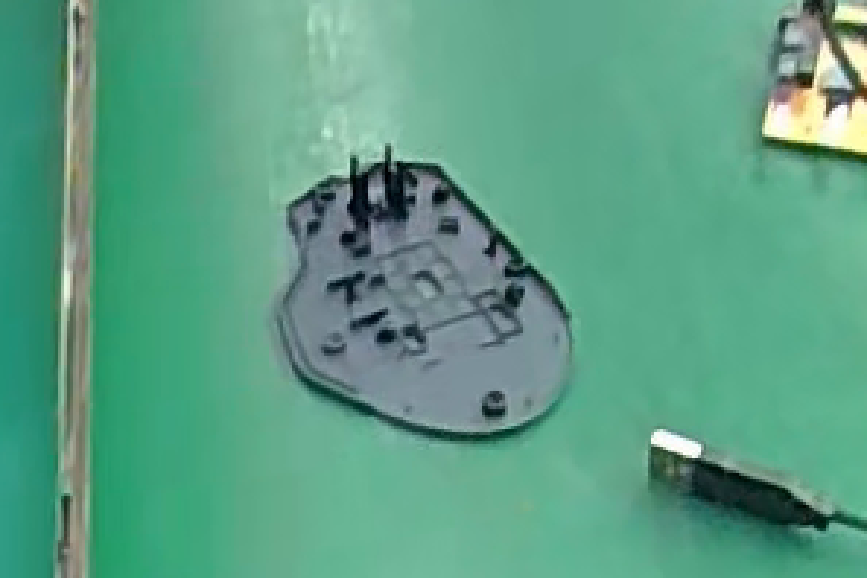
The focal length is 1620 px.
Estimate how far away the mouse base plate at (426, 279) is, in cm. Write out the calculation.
Edge pixels: (276, 316), (570, 316)
Physical size ≈ 8.3 cm
Size in the image = 570 - 276 = 294 px
Depth = focal length * physical size / size in the image = 1620 * 8.3 / 294 = 45.7 cm
